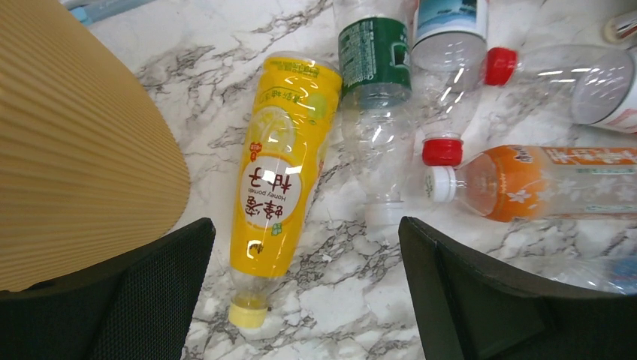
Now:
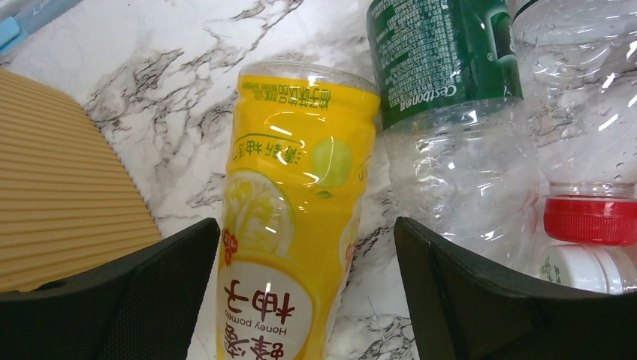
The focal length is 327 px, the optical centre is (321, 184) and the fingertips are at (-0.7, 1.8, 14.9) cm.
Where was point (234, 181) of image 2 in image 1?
[261, 113]
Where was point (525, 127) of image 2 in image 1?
[419, 112]
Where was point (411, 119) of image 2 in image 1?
[352, 90]
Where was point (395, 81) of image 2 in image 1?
[347, 72]
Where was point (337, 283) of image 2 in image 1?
[314, 179]
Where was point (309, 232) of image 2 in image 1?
[303, 142]
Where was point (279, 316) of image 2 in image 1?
[282, 188]
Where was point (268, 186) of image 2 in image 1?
[283, 114]
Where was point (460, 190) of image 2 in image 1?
[381, 143]
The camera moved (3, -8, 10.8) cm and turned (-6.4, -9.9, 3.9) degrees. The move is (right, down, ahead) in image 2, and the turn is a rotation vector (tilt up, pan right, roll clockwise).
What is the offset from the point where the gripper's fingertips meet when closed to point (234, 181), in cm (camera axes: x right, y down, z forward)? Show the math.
Match in image 1: (261, 113)
Lens distortion: small
Corrected for the turn = (261, 113) rotated by (6.4, 9.9, -3.9) degrees = (311, 78)
Disparity in y = 78 - 181 = -103 px
Pixels from centre = 78 - 184 = -106 px
Depth = (focal length · move down - pixels from centre · move ahead) / disparity = (327 · (-8) - (-106) · 10.8) / (-103) = (-2616 - (-1144.8)) / (-103) = -1471.2 / (-103) = 14.3 cm
Right of the camera = (x - centre x) · depth / focal length = (234 - 321) · 14.3 / 327 = -3.8 cm
Down from the camera = (y - centre y) · depth / focal length = (181 - 184) · 14.3 / 327 = -0.1 cm
Offset = (right, down, depth) - fingertips = (-3.8, -0.1, 14.3) - (-0.7, 1.8, 14.9) = (-3.1, -1.9, -0.6) cm
Would the fingertips close on that exact spot? maybe
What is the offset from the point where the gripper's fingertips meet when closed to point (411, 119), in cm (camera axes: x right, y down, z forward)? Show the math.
Match in image 1: (352, 90)
Lens distortion: small
Corrected for the turn = (352, 90) rotated by (6.4, 9.9, -3.9) degrees = (405, 41)
Disparity in y = 41 - 119 = -78 px
Pixels from centre = 41 - 184 = -143 px
Depth = (focal length · move down - pixels from centre · move ahead) / disparity = (327 · (-8) - (-143) · 10.8) / (-78) = (-2616 - (-1544.4)) / (-78) = -1071.6 / (-78) = 13.7 cm
Right of the camera = (x - centre x) · depth / focal length = (411 - 321) · 13.7 / 327 = 3.8 cm
Down from the camera = (y - centre y) · depth / focal length = (119 - 184) · 13.7 / 327 = -2.7 cm
Offset = (right, down, depth) - fingertips = (3.8, -2.7, 13.7) - (-0.7, 1.8, 14.9) = (4.5, -4.5, -1.2) cm
Would the fingertips close on that exact spot? no
